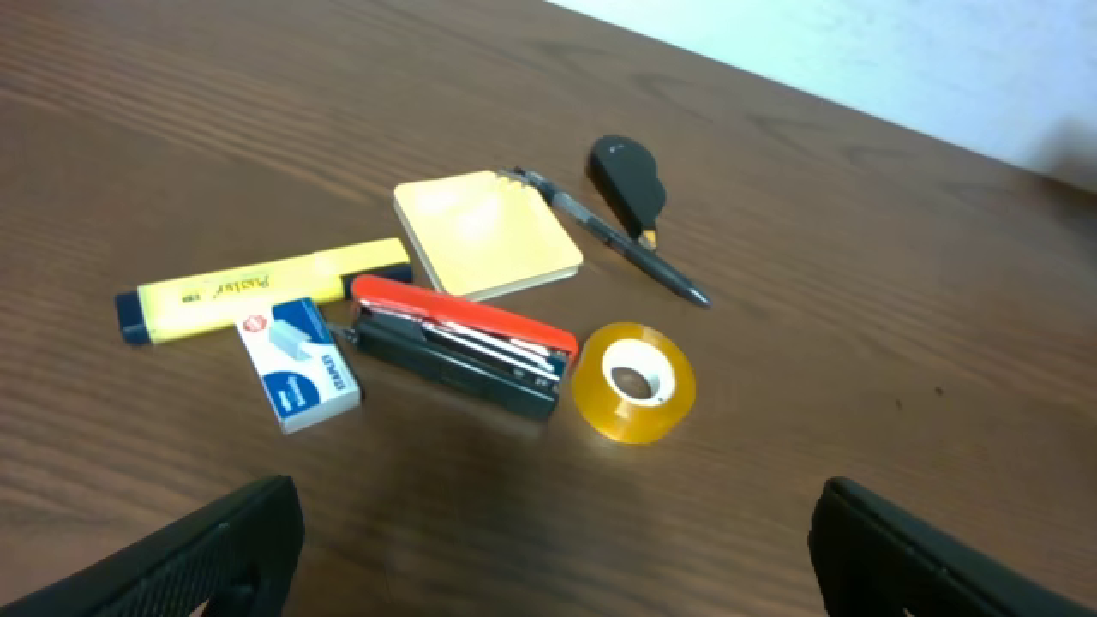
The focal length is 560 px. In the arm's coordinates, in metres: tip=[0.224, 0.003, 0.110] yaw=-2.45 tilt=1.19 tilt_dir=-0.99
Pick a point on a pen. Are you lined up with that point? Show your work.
Pen: pixel (645, 259)
Spot straight below the gripper: below the image
Offset right in the image ~ 0.087 m
Offset up in the image ~ 0.198 m
Image right, in the arm's axes = (cos(yaw), sin(yaw)) = (cos(-2.45), sin(-2.45)) = (-0.770, -0.638)
Image up, in the arm's axes = (-sin(yaw), cos(yaw)) = (0.638, -0.770)
Move = offset right * image right + offset up * image up = 0.087 * (-0.770, -0.638) + 0.198 * (0.638, -0.770) = (0.059, -0.208) m
Goal = tip + move = (0.224, 0.003) + (0.059, -0.208) = (0.283, -0.205) m
Distance to move = sqrt(0.059**2 + (-0.208)**2) = 0.216 m
Lined up (within 0.02 m)? 0.216 >= 0.02, so no
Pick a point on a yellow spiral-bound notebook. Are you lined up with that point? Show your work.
Yellow spiral-bound notebook: pixel (492, 245)
Spot straight below the gripper: below the image
Offset right in the image ~ -0.001 m
Offset up in the image ~ 0.180 m
Image right, in the arm's axes = (cos(yaw), sin(yaw)) = (cos(-2.45), sin(-2.45)) = (-0.770, -0.638)
Image up, in the arm's axes = (-sin(yaw), cos(yaw)) = (0.638, -0.770)
Move = offset right * image right + offset up * image up = -0.001 * (-0.770, -0.638) + 0.180 * (0.638, -0.770) = (0.116, -0.138) m
Goal = tip + move = (0.224, 0.003) + (0.116, -0.138) = (0.340, -0.135) m
Distance to move = sqrt(0.116**2 + (-0.138)**2) = 0.180 m
Lined up (within 0.02 m)? 0.180 >= 0.02, so no
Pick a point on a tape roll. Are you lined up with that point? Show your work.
Tape roll: pixel (635, 413)
Spot straight below the gripper: below the image
Offset right in the image ~ 0.068 m
Offset up in the image ~ 0.089 m
Image right, in the arm's axes = (cos(yaw), sin(yaw)) = (cos(-2.45), sin(-2.45)) = (-0.770, -0.638)
Image up, in the arm's axes = (-sin(yaw), cos(yaw)) = (0.638, -0.770)
Move = offset right * image right + offset up * image up = 0.068 * (-0.770, -0.638) + 0.089 * (0.638, -0.770) = (0.004, -0.112) m
Goal = tip + move = (0.224, 0.003) + (0.004, -0.112) = (0.228, -0.109) m
Distance to move = sqrt(0.004**2 + (-0.112)**2) = 0.112 m
Lined up (within 0.02 m)? 0.112 >= 0.02, so no
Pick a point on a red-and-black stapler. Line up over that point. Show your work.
Red-and-black stapler: pixel (477, 348)
Spot straight below the gripper: below the image
Offset right in the image ~ -0.003 m
Offset up in the image ~ 0.109 m
Image right, in the arm's axes = (cos(yaw), sin(yaw)) = (cos(-2.45), sin(-2.45)) = (-0.770, -0.638)
Image up, in the arm's axes = (-sin(yaw), cos(yaw)) = (0.638, -0.770)
Move = offset right * image right + offset up * image up = -0.003 * (-0.770, -0.638) + 0.109 * (0.638, -0.770) = (0.072, -0.082) m
Goal = tip + move = (0.224, 0.003) + (0.072, -0.082) = (0.296, -0.079) m
Distance to move = sqrt(0.072**2 + (-0.082)**2) = 0.109 m
Lined up already (within 0.02 m)? 0.109 >= 0.02, so no
